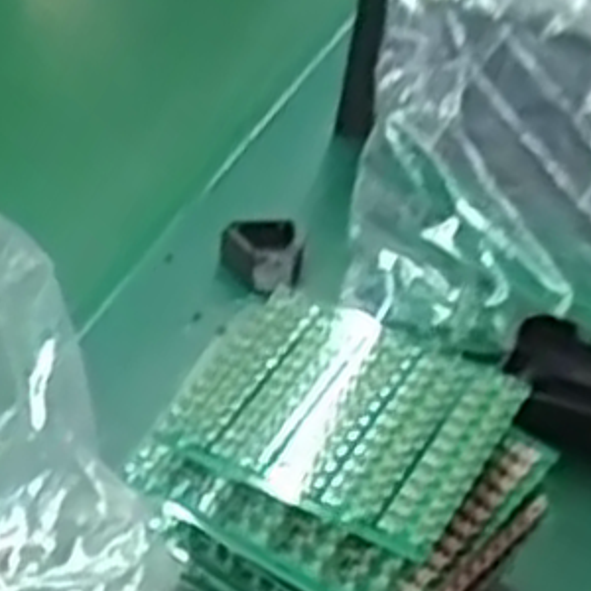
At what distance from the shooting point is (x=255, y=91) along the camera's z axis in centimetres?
130.7

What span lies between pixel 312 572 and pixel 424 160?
272 millimetres

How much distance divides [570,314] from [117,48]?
843 millimetres

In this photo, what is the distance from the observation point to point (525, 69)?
642 mm

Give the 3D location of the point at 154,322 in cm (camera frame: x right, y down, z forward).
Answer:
(-6.0, 1.1, 60.9)

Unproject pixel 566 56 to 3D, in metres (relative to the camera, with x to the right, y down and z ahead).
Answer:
(0.115, -0.102, 0.638)

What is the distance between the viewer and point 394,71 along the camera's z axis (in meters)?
0.65

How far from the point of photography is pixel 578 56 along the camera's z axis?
637 millimetres

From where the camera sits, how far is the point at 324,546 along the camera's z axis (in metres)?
0.41

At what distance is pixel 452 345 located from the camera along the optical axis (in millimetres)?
600

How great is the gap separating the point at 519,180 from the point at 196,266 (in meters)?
0.14

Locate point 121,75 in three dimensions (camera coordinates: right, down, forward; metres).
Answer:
(-0.166, -0.209, 1.374)

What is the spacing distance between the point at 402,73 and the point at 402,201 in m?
0.06

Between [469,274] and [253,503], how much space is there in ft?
0.75

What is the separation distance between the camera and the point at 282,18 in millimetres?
1243

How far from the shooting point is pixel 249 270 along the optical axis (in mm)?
620

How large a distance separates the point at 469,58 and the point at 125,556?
282 mm

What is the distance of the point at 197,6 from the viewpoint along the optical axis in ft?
4.24
